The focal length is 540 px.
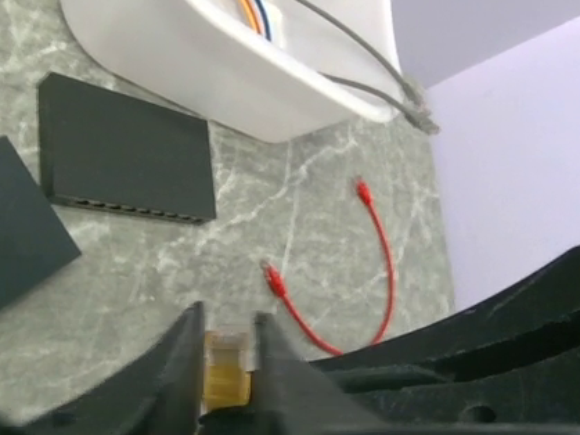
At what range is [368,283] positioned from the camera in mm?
712

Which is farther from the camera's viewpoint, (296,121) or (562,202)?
(562,202)

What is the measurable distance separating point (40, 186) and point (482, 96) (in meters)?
0.79

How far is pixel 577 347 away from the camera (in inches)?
5.32

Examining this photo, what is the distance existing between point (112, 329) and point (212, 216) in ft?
0.46

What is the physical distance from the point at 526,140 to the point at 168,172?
2.143 ft

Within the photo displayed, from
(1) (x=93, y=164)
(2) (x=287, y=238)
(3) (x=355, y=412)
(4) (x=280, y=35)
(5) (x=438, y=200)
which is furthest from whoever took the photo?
(5) (x=438, y=200)

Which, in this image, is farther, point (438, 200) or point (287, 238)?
point (438, 200)

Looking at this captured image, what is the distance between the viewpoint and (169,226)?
488 millimetres

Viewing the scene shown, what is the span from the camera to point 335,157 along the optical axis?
2.402ft

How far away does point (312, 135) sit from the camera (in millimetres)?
703

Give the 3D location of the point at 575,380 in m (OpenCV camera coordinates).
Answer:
(0.068, 0.039, 0.131)

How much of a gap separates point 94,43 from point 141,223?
155 mm

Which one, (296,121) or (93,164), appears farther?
(296,121)

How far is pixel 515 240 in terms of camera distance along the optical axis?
0.88m

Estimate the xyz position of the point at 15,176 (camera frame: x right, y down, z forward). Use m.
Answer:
(-0.190, -0.029, 0.365)

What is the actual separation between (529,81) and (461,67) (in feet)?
0.40

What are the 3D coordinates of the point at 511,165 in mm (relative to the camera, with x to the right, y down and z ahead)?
(357, -83, 908)

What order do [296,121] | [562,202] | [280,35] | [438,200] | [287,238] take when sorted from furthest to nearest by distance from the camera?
[438,200], [562,202], [280,35], [287,238], [296,121]

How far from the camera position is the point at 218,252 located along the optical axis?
20.64 inches

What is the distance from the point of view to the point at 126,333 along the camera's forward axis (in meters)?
0.42

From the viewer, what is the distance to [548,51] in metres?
0.91

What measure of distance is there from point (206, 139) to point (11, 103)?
17.6 centimetres
